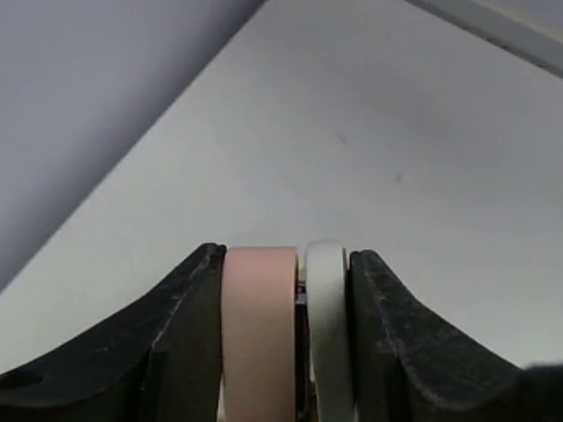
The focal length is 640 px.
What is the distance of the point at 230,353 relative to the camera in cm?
13.5

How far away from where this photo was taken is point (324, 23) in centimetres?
51.7

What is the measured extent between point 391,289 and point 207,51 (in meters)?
0.46

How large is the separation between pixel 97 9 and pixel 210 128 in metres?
0.12

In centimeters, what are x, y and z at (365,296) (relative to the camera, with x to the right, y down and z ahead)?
(1.5, 1.5, 11.4)

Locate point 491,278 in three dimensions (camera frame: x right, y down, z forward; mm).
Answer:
(138, 44, 416)

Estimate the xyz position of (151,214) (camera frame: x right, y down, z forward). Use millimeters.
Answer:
(-93, 2, 469)

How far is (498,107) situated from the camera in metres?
0.47

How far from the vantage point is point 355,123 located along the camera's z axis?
1.561ft

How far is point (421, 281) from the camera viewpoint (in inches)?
16.60

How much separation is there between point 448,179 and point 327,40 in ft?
0.51

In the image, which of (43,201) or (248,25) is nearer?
(43,201)

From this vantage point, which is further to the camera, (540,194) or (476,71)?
(476,71)

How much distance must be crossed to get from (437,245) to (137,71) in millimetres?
254

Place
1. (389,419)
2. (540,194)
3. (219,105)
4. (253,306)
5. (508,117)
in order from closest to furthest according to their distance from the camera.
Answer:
(389,419) → (253,306) → (540,194) → (508,117) → (219,105)

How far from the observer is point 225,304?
0.13 metres

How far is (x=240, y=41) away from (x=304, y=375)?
422 millimetres

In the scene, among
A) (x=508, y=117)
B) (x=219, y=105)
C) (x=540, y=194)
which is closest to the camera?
(x=540, y=194)

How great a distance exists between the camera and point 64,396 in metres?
0.07

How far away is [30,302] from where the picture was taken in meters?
0.46

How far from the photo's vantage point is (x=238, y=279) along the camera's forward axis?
13.5 cm

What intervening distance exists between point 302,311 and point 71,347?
0.06 m
